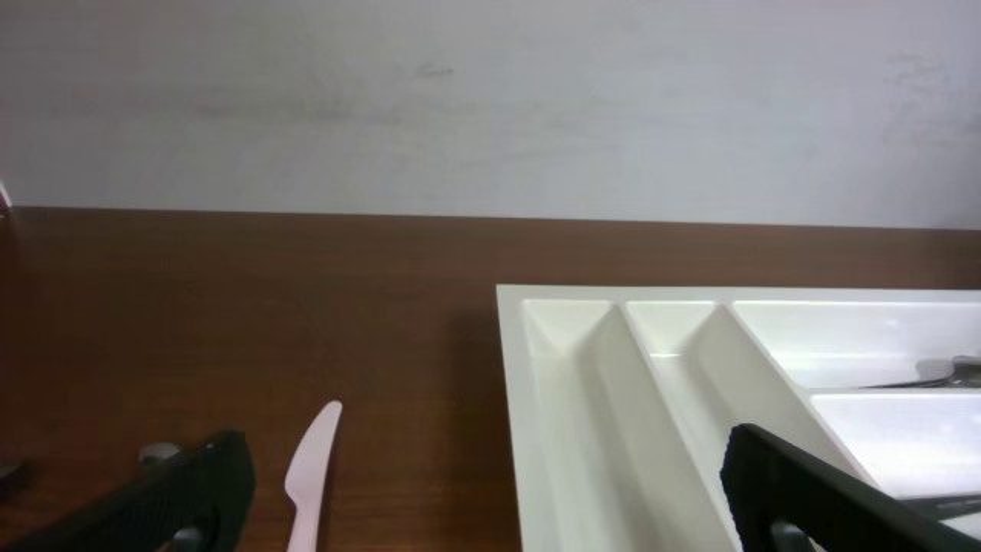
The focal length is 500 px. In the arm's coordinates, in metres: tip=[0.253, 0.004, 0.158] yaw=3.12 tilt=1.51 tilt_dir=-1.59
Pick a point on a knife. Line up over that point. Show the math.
Knife: at (311, 457)
Where the gripper would land: below the picture
Offset right in the picture ≈ -0.098 m
Offset up in the picture ≈ 0.134 m
Picture right, in the arm's axes = (cos(yaw), sin(yaw)) = (cos(3.12), sin(3.12)) = (-1.000, 0.022)
Picture up, in the arm's axes = (-sin(yaw), cos(yaw)) = (-0.022, -1.000)
Move = offset right × picture right + offset up × picture up = -0.098 × (-1.000, 0.022) + 0.134 × (-0.022, -1.000) = (0.095, -0.136) m
Goal = tip + move = (0.253, 0.004) + (0.095, -0.136) = (0.348, -0.132) m
Distance to move = √(0.095² + (-0.136)²) = 0.166 m
Lined up before moving (within 0.02 m)? 0.166 ≥ 0.02, so no
